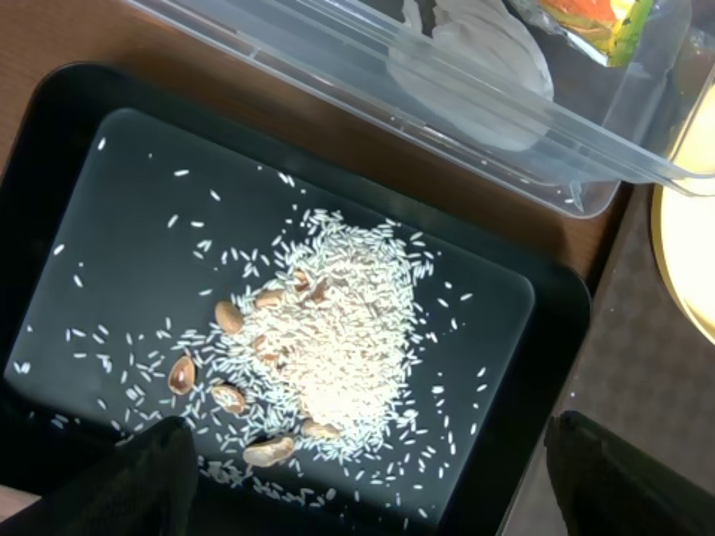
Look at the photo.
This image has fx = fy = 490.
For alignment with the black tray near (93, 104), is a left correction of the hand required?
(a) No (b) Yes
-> (b)
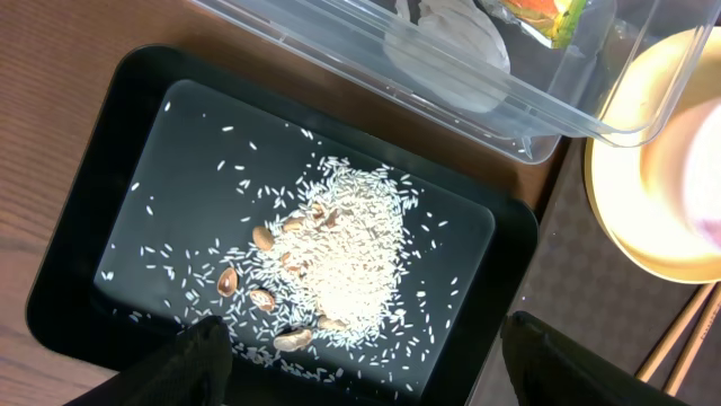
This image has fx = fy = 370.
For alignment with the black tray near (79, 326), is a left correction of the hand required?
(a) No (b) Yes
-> (b)
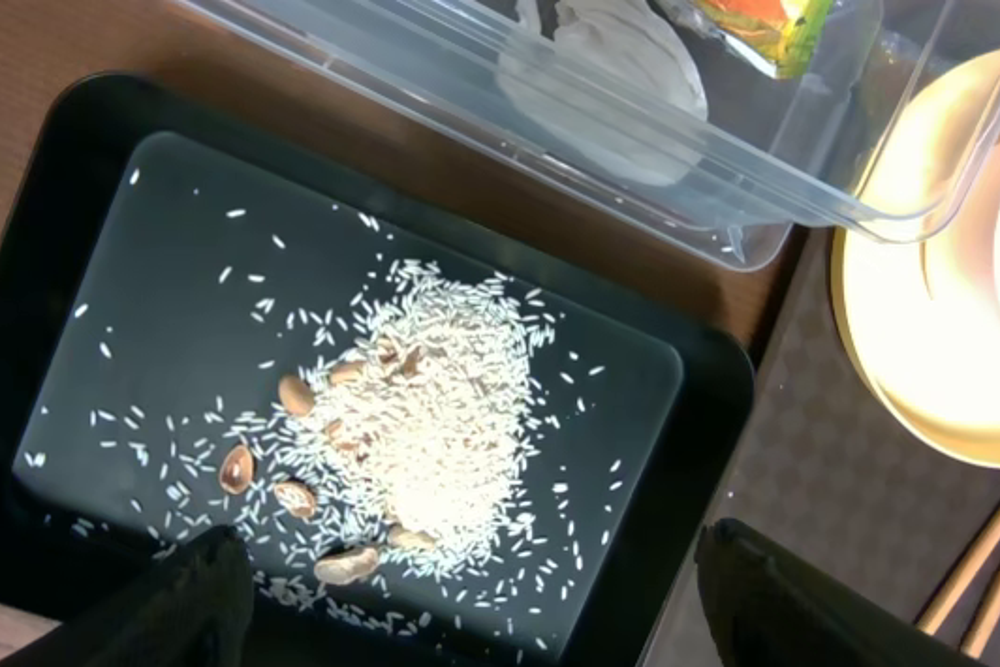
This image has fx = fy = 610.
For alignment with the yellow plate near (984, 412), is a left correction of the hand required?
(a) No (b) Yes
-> (a)
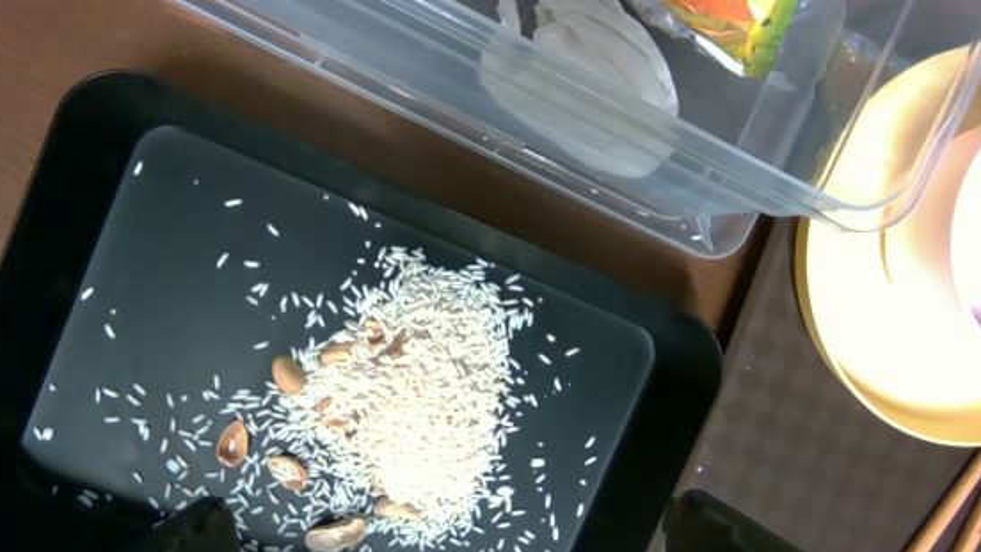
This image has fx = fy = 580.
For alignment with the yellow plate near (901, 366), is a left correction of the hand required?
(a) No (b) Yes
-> (a)
